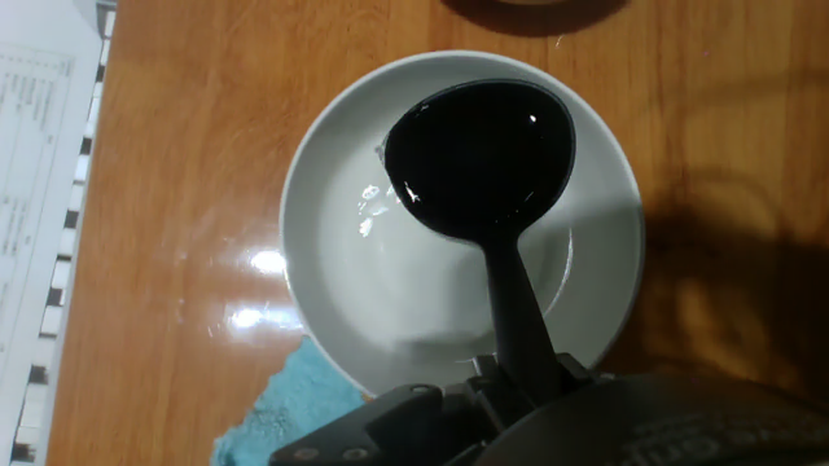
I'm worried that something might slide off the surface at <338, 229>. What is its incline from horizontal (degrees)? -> approx. 49 degrees
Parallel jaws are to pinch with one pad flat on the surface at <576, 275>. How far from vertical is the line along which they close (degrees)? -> approx. 73 degrees
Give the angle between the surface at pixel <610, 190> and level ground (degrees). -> approx. 75 degrees
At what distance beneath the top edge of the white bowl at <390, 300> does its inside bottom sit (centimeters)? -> approx. 7.4 cm
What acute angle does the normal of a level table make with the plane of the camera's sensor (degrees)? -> approx. 84 degrees
